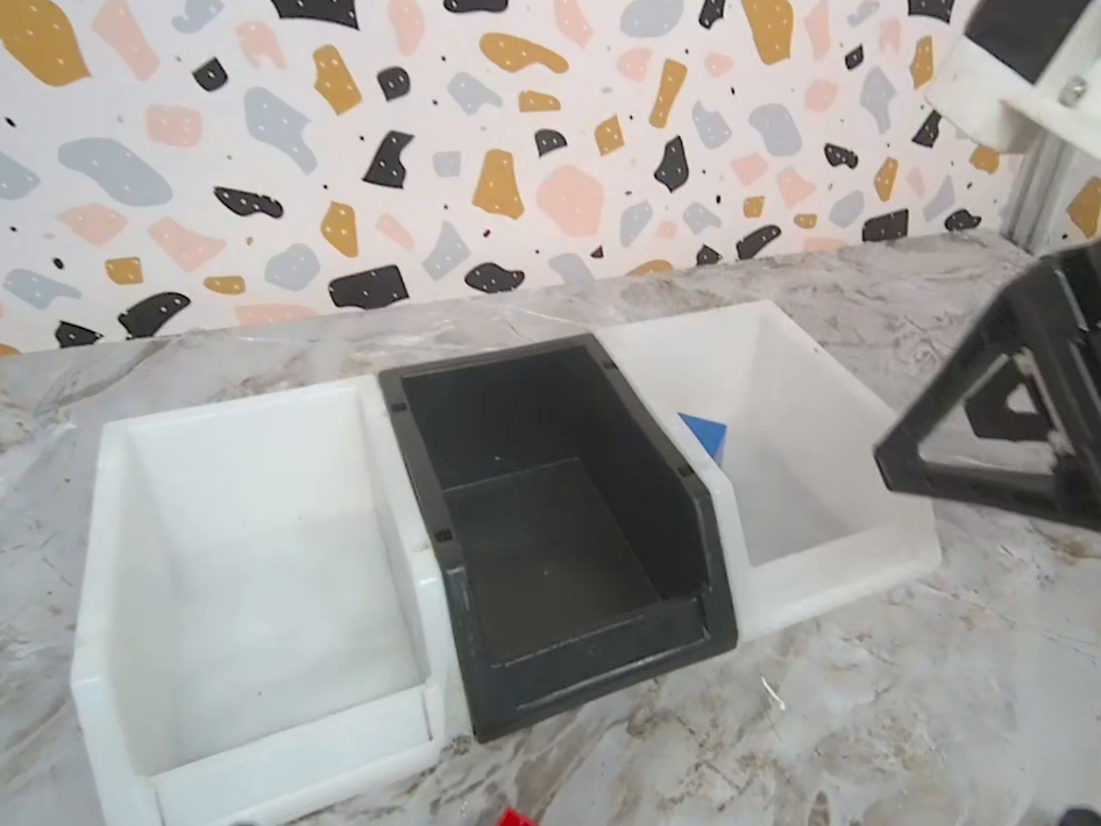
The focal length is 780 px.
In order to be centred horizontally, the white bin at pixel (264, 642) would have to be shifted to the right.
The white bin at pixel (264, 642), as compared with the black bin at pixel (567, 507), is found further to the left in the image.
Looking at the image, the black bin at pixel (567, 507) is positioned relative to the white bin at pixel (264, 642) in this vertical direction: up.
